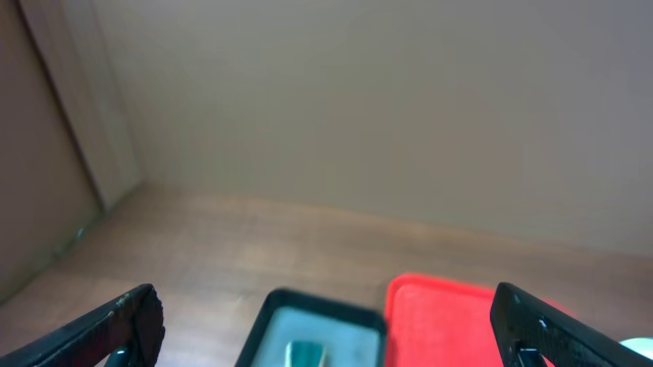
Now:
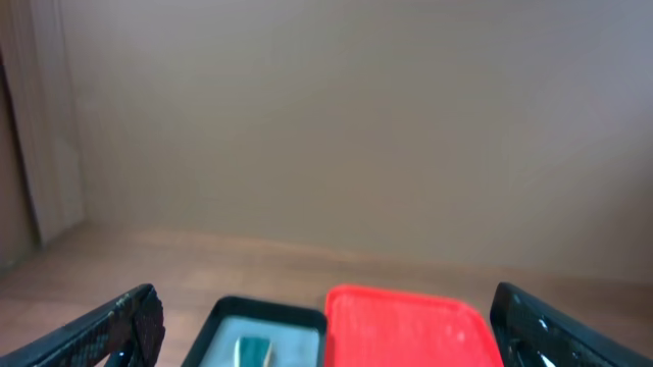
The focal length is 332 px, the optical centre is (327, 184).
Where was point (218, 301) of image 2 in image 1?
[269, 294]
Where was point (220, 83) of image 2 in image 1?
[263, 30]
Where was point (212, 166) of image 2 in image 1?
[261, 129]
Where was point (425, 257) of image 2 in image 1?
[508, 234]
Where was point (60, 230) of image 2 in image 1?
[121, 194]
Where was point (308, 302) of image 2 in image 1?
[367, 295]
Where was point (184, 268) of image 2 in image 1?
[237, 242]
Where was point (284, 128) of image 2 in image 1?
[341, 85]
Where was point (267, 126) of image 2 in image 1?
[321, 83]
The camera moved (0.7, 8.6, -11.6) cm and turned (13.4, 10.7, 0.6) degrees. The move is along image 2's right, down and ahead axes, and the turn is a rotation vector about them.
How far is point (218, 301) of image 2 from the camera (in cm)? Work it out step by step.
In image 1: (269, 294)
Lens distortion: small
With the camera's turn undone = (269, 294) rotated by (-13.4, -10.7, -0.6) degrees = (192, 400)
Parallax in y = 400 - 301 = 99 px
Pixels from centre = 400 - 184 = 216 px
Depth = (focal length × move down - pixels from centre × move ahead) / parallax = (332 × 8.6 - 216 × (-11.6)) / 99 = (2855.2 - (-2505.6)) / 99 = 5360.8 / 99 = 54.1 cm
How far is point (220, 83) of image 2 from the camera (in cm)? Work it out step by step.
In image 1: (263, 30)
Lens distortion: small
With the camera's turn undone = (263, 30) rotated by (-13.4, -10.7, -0.6) degrees = (202, 112)
Parallax in y = 112 - 83 = 29 px
Pixels from centre = 112 - 184 = -72 px
Depth = (focal length × move down - pixels from centre × move ahead) / parallax = (332 × 8.6 - (-72) × (-11.6)) / 29 = (2855.2 - 835.2) / 29 = 2020 / 29 = 69.7 cm
